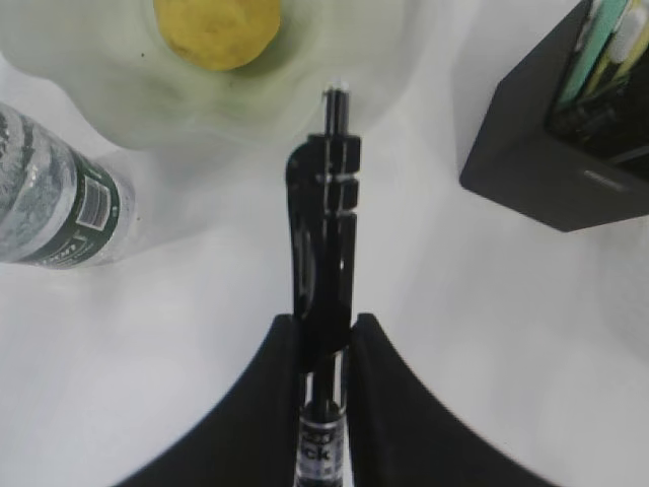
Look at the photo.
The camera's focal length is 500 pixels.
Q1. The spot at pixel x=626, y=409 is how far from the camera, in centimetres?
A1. 28.9

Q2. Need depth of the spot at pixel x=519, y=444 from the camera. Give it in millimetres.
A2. 284

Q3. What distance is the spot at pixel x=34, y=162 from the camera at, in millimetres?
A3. 181

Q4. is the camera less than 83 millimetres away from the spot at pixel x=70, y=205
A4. no

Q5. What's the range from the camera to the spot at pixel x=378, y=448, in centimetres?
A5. 6.9

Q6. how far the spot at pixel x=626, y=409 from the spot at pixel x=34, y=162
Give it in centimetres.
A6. 32.5

